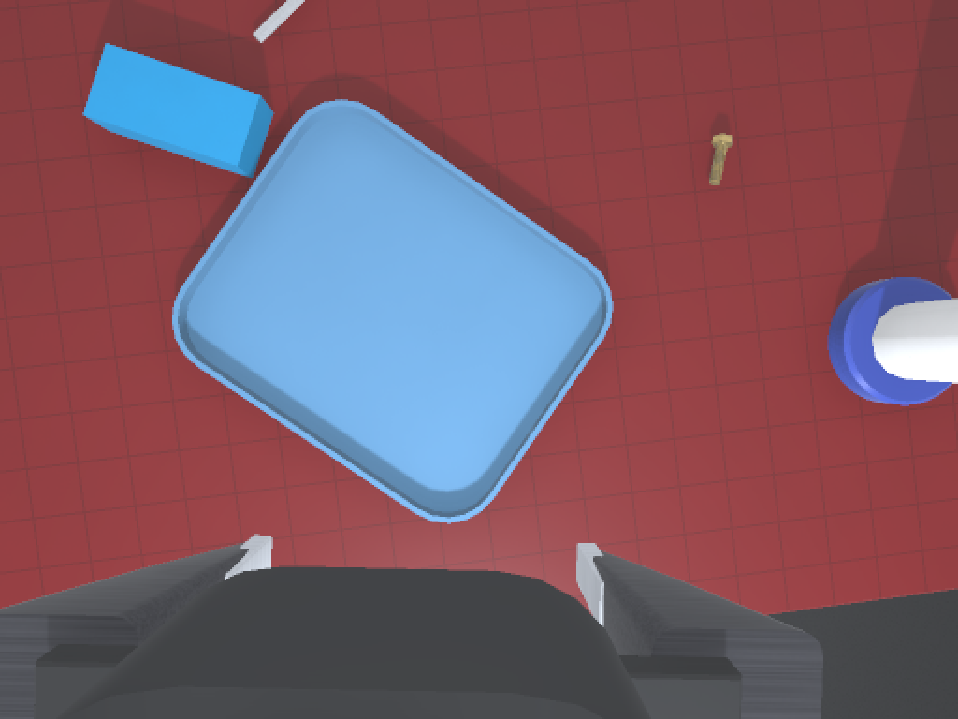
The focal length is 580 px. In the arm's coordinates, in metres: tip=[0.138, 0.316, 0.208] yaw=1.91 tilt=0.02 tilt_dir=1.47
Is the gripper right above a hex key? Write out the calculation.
Hex key: at (277, 19)
Where the gripper would land: (445, 426)
Offset right in the image ≈ -0.122 m
Offset up in the image ≈ 0.277 m
Image right, in the arm's axes = (cos(yaw), sin(yaw)) = (cos(1.91), sin(1.91)) = (-0.333, 0.943)
Image up, in the arm's axes = (-sin(yaw), cos(yaw)) = (-0.943, -0.333)
Move = offset right × image right + offset up × image up = -0.122 × (-0.333, 0.943) + 0.277 × (-0.943, -0.333) = (-0.221, -0.207) m
New position = tip + move = (0.138, 0.316) + (-0.221, -0.207) = (-0.083, 0.109) m
Distance to move = √((-0.221)² + (-0.207)²) = 0.303 m
Lined up (within 0.02 m)? 0.303 ≥ 0.02, so no
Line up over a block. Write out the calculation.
Block: at (178, 111)
Where the gripper would land: (445, 426)
Offset right in the image ≈ -0.176 m
Offset up in the image ≈ 0.204 m
Image right, in the arm's axes = (cos(yaw), sin(yaw)) = (cos(1.91), sin(1.91)) = (-0.333, 0.943)
Image up, in the arm's axes = (-sin(yaw), cos(yaw)) = (-0.943, -0.333)
Move = offset right × image right + offset up × image up = -0.176 × (-0.333, 0.943) + 0.204 × (-0.943, -0.333) = (-0.134, -0.234) m
New position = tip + move = (0.138, 0.316) + (-0.134, -0.234) = (0.004, 0.082) m
Distance to move = √((-0.134)² + (-0.234)²) = 0.270 m
Lined up already (within 0.02 m)? 0.270 ≥ 0.02, so no
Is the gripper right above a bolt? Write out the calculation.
Bolt: at (719, 158)
Where the gripper would land: (445, 426)
Offset right in the image ≈ 0.187 m
Offset up in the image ≈ 0.194 m
Image right, in the arm's axes = (cos(yaw), sin(yaw)) = (cos(1.91), sin(1.91)) = (-0.333, 0.943)
Image up, in the arm's axes = (-sin(yaw), cos(yaw)) = (-0.943, -0.333)
Move = offset right × image right + offset up × image up = 0.187 × (-0.333, 0.943) + 0.194 × (-0.943, -0.333) = (-0.245, 0.112) m
New position = tip + move = (0.138, 0.316) + (-0.245, 0.112) = (-0.107, 0.428) m
Distance to move = √((-0.245)² + 0.112²) = 0.269 m
Lined up (within 0.02 m)? 0.269 ≥ 0.02, so no
